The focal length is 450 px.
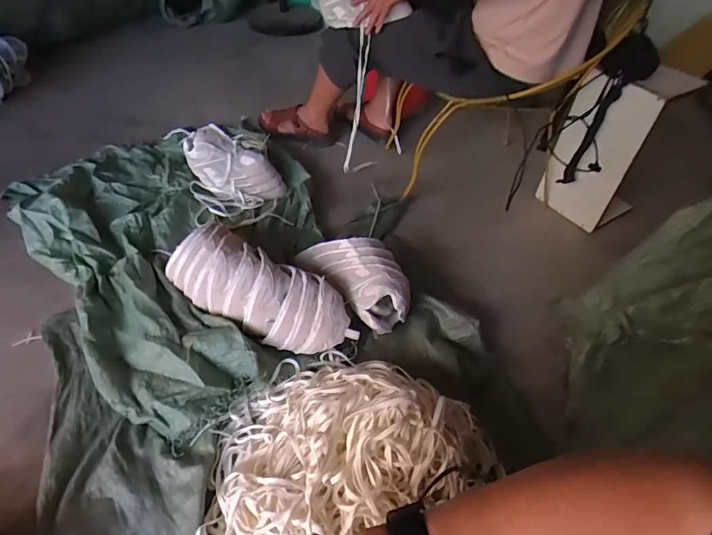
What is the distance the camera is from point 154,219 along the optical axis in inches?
45.71

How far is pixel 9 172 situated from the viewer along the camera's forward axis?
4.848 ft

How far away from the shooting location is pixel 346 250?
100.2 cm

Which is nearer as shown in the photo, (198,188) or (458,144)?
(198,188)

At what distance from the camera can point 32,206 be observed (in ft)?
3.731

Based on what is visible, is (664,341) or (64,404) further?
(64,404)

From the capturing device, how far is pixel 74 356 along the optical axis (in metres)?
0.909

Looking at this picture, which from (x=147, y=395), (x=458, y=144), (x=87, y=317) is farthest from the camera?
(x=458, y=144)

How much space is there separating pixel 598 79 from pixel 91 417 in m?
1.285

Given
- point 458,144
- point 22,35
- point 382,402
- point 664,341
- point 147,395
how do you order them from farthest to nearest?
point 22,35, point 458,144, point 147,395, point 382,402, point 664,341

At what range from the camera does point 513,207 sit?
160.9 centimetres

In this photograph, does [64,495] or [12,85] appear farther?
[12,85]

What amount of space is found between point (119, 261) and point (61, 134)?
940 millimetres

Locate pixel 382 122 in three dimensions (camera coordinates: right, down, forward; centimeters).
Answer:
(9.2, -51.1, 158.4)

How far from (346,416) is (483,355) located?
0.395m

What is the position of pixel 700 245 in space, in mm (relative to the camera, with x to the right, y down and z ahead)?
(554, -35, 722)

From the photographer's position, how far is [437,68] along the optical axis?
1.153m

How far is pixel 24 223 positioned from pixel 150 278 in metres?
0.425

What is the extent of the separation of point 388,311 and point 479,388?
10.29 inches

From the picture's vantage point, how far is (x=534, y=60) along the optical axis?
3.402 feet

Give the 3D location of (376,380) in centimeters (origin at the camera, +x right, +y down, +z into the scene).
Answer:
(3.6, 19.8, 78.6)

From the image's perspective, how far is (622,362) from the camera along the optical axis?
0.705 meters

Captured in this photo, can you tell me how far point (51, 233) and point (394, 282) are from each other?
861mm
